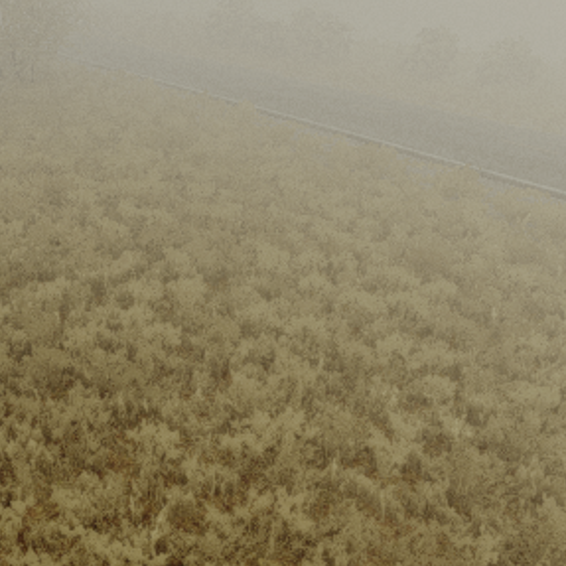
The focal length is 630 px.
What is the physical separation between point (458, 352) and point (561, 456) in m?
2.11

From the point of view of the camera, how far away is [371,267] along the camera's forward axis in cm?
1137

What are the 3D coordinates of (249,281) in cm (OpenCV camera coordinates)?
(-60, -7, 1024)

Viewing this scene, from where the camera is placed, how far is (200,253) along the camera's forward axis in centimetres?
1043

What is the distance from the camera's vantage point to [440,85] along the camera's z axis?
29636 millimetres

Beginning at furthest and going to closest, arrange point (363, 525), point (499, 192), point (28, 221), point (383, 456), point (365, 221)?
point (499, 192) → point (365, 221) → point (28, 221) → point (383, 456) → point (363, 525)

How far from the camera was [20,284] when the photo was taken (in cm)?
937

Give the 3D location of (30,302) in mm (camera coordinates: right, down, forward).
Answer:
(-3589, 279, 8507)

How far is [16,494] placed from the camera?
5.76m

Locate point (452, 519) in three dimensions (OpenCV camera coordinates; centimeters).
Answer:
(152, 220, 670)

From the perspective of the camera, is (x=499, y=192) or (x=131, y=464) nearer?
(x=131, y=464)

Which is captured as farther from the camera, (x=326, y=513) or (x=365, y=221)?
(x=365, y=221)

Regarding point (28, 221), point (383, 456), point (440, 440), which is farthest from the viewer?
point (28, 221)

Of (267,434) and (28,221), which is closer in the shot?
(267,434)

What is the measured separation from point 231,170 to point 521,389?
9.65 meters

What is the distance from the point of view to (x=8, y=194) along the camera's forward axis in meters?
12.2

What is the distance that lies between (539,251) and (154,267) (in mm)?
7161

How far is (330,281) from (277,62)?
28978 mm

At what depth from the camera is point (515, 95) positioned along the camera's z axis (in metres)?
30.4

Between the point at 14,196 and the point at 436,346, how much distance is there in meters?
7.89

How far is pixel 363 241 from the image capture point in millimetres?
12157

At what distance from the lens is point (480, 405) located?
8.29 meters
